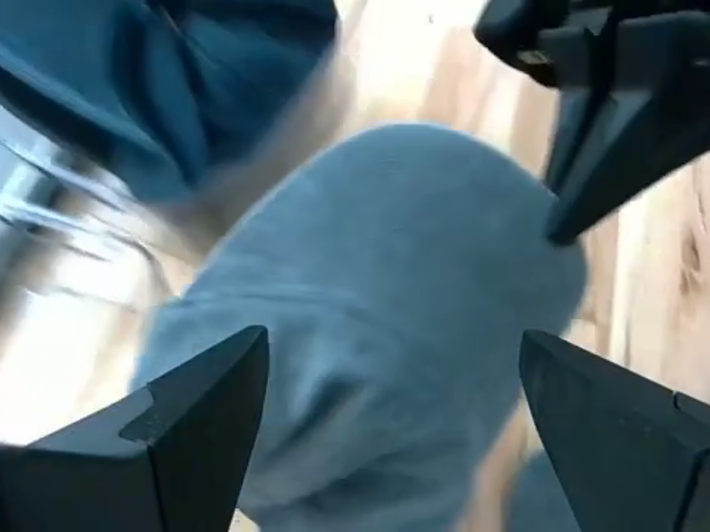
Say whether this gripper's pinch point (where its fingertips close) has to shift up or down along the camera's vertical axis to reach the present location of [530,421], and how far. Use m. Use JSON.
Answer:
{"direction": "down", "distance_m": 0.081}

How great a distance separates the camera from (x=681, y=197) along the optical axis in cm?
37.8

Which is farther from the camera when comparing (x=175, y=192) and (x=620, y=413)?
(x=175, y=192)

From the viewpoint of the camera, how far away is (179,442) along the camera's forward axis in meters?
0.064

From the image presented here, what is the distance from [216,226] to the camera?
1.092 feet

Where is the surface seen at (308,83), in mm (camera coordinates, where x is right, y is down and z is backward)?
(-31, -121, -318)

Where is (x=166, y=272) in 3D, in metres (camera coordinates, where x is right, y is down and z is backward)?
(-0.140, 0.005, -0.357)

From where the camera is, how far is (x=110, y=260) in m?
0.363

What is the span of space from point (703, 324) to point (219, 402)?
0.371 m

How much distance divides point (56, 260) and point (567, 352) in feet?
1.255

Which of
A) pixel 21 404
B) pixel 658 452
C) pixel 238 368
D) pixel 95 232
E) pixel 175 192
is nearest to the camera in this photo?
pixel 658 452

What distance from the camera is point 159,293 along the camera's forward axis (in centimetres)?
35.0

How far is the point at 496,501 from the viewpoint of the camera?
0.941ft

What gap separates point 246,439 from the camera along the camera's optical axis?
9.0cm

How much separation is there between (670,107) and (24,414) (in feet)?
1.284

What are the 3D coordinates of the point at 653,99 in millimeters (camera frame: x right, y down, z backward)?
(100, -56, -159)

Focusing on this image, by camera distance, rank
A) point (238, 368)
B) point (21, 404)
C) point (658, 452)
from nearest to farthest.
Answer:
point (658, 452), point (238, 368), point (21, 404)

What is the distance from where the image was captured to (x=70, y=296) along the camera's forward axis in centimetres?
35.1

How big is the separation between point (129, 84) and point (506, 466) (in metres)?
0.331

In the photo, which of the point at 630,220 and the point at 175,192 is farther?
the point at 630,220

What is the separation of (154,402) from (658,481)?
7.2cm

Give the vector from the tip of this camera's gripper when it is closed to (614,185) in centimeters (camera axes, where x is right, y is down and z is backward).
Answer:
(8.8, -5.1, -7.2)

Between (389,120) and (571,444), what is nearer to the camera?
(571,444)

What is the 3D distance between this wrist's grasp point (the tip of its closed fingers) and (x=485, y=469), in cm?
22.6

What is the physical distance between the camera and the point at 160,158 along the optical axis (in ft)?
0.913

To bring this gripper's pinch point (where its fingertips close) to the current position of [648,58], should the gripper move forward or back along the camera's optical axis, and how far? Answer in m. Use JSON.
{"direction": "forward", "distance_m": 0.048}

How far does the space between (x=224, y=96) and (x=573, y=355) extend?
27.7cm
